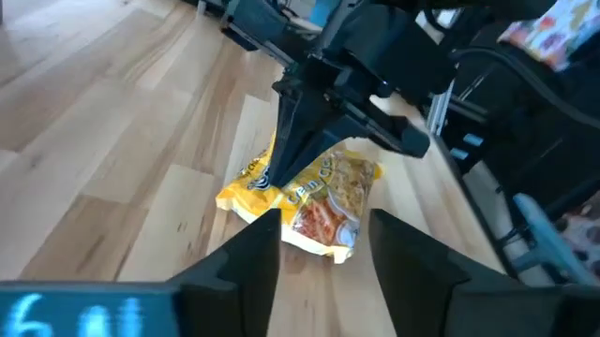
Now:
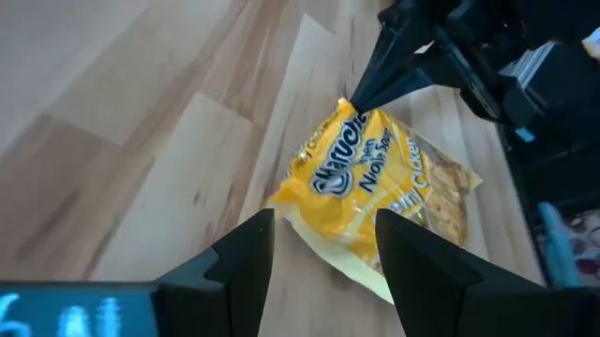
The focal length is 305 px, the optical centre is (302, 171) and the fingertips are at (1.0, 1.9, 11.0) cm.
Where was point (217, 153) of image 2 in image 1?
[190, 198]
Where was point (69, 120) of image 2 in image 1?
[94, 195]
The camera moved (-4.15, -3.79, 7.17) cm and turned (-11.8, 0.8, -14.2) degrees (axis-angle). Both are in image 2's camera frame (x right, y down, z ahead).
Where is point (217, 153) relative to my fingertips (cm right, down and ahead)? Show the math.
Same point in image 1: (190, 198)
Lens distortion: small
Without the rotation = (190, 198) rotated by (11.8, -0.8, 14.2) degrees = (188, 106)
Shift in y = 106 - 153 = -47 px
Pixels from centre = 106 - 171 = -65 px
Depth = (focal length * move down - pixels from centre * move ahead) / shift = (305 * (-3.79) - (-65) * 7.17) / (-47) = (-1155.95 - (-466.05)) / (-47) = -689.9 / (-47) = 14.7 cm
Right of the camera = (x - centre x) * depth / focal length = (217 - 302) * 14.7 / 305 = -4.1 cm
Down from the camera = (y - centre y) * depth / focal length = (153 - 171) * 14.7 / 305 = -0.9 cm
Offset = (right, down, depth) - fingertips = (-4.1, -0.9, 14.7) - (1.0, 1.9, 11.0) = (-5.1, -2.8, 3.7) cm
Would the fingertips close on that exact spot? no
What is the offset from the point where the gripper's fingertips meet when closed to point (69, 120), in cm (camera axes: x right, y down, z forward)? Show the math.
Same point in image 1: (94, 195)
Lens distortion: small
Without the rotation = (94, 195) rotated by (11.8, -0.8, 14.2) degrees = (91, 78)
Shift in y = 78 - 120 = -42 px
Pixels from centre = 78 - 171 = -93 px
Depth = (focal length * move down - pixels from centre * move ahead) / shift = (305 * (-3.79) - (-93) * 7.17) / (-42) = (-1155.95 - (-666.81)) / (-42) = -489.14 / (-42) = 11.6 cm
Right of the camera = (x - centre x) * depth / focal length = (69 - 302) * 11.6 / 305 = -8.9 cm
Down from the camera = (y - centre y) * depth / focal length = (120 - 171) * 11.6 / 305 = -1.9 cm
Offset = (right, down, depth) - fingertips = (-8.9, -1.9, 11.6) - (1.0, 1.9, 11.0) = (-9.9, -3.8, 0.6) cm
Would the fingertips close on that exact spot? no
